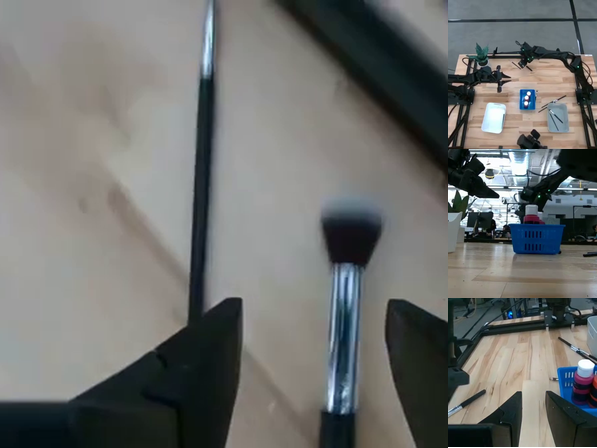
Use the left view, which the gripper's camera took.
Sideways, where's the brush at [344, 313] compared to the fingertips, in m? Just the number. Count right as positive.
0.015
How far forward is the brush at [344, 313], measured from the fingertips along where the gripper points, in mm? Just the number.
45
